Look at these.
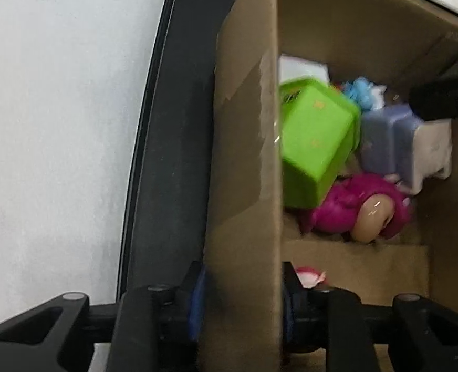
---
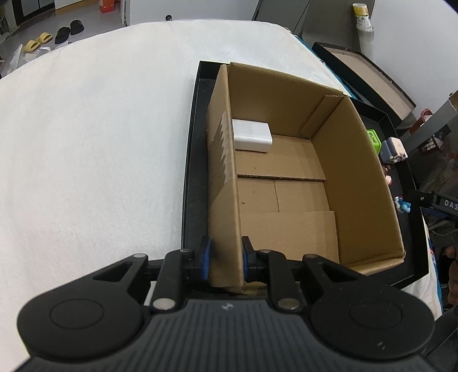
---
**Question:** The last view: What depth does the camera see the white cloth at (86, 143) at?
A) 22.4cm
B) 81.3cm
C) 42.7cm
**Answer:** A

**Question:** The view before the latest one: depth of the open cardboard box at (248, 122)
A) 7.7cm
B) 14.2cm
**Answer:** B

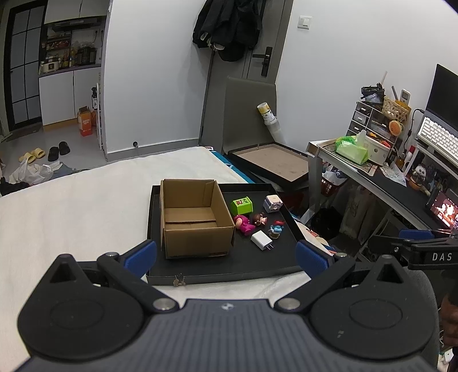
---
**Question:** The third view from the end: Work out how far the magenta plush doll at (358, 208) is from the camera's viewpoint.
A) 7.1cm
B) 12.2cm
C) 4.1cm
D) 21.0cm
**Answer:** D

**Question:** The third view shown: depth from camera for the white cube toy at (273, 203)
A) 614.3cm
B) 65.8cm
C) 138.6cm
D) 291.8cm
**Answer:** B

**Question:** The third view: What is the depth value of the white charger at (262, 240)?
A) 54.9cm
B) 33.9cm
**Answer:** A

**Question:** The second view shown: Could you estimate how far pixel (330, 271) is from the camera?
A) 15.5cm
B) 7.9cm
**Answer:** B

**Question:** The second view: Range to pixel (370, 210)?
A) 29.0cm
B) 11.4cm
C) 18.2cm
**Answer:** C

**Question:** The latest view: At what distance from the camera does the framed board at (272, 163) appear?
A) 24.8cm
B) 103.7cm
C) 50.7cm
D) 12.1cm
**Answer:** B

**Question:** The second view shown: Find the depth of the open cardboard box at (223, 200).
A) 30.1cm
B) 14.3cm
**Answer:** B

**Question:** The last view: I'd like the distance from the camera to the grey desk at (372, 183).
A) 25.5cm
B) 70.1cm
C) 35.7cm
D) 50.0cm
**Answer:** D

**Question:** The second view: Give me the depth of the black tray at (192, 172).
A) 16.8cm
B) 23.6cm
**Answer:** B

